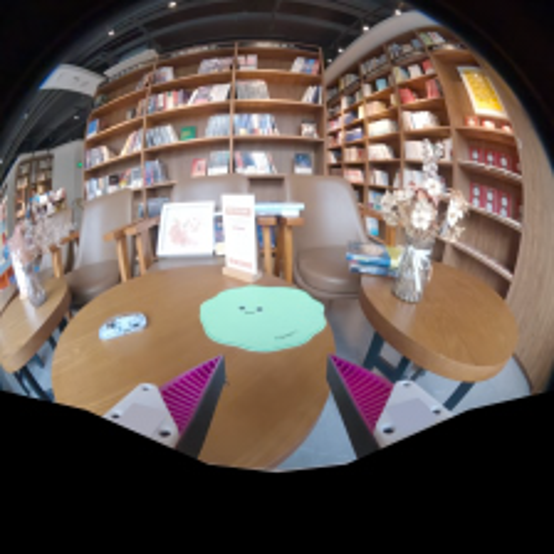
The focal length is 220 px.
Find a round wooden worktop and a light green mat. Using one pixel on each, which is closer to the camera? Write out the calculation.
Round wooden worktop: pixel (174, 352), depth ≈ 31.5 cm
Light green mat: pixel (263, 317), depth ≈ 41.3 cm
Depths: 31.5 < 41.3
Closer to the camera: round wooden worktop
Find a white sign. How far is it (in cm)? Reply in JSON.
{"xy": [189, 231], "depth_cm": 102.1}
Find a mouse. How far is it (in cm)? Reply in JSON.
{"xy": [122, 325], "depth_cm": 33.5}
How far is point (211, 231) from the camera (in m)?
1.034
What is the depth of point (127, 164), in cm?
167.2
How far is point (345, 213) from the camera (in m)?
1.199
